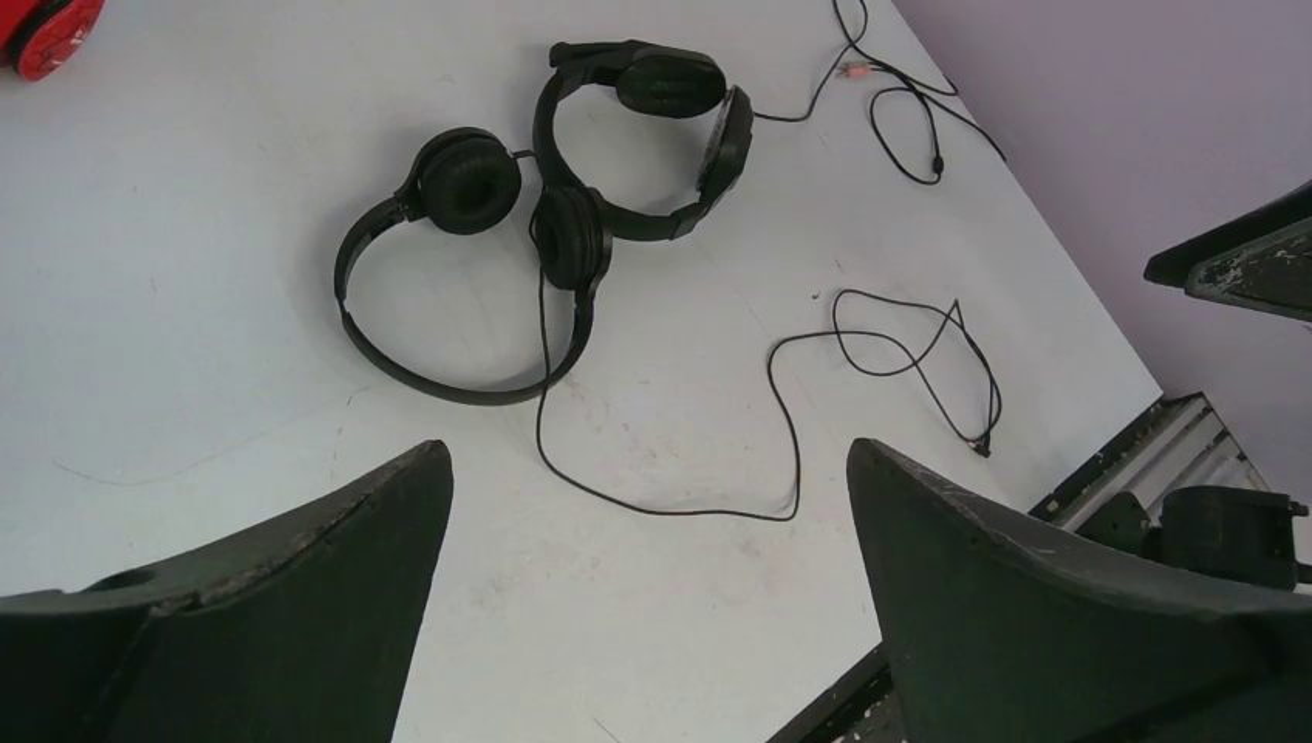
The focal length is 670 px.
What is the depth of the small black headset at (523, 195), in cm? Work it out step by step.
True span ≈ 13.2 cm
Edges: (450, 130), (607, 270)
Apparent span = √((607 - 450)² + (270 - 130)²) = 210 px
Depth = focal length × true span / apparent span = 670 × 13.2 / 210 = 42.1 cm
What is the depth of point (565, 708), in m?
0.38
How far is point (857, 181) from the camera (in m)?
0.65
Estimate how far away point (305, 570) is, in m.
0.09
